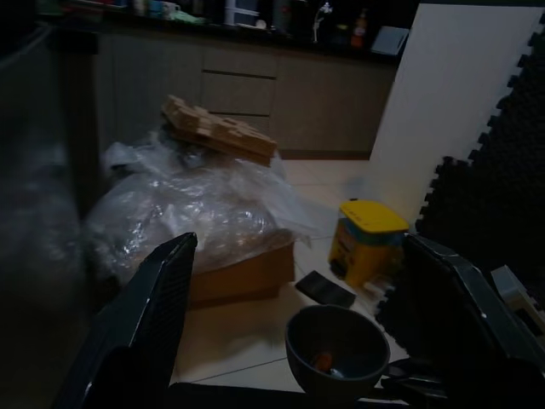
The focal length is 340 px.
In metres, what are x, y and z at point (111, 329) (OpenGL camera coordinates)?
(-0.033, -0.025, -0.069)

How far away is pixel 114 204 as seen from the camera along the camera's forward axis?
799 mm

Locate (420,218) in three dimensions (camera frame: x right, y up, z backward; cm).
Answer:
(48.7, -3.9, -113.3)

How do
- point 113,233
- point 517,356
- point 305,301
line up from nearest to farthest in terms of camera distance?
1. point 517,356
2. point 113,233
3. point 305,301

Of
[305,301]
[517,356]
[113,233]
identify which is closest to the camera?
[517,356]

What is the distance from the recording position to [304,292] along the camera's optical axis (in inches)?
49.81

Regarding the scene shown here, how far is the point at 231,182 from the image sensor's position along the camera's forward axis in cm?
95.9

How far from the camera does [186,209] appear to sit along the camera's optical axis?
0.87m

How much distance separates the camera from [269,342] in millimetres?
1048

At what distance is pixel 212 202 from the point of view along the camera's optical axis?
37.42 inches

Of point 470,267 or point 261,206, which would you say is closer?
point 470,267

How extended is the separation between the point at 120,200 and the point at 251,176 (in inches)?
14.57

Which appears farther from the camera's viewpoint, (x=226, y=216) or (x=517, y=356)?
(x=226, y=216)

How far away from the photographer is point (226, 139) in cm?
95.0

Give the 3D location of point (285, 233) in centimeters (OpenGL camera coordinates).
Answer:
(3.4, -8.0, -101.1)

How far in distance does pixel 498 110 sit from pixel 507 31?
0.18 m

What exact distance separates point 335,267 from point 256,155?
1.951 feet

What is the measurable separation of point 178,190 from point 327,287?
708mm

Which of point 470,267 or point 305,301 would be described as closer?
point 470,267

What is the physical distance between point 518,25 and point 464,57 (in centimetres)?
13.8

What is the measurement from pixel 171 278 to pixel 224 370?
0.97m

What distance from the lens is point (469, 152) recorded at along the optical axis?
956 mm

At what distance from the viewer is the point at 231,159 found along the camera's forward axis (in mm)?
994
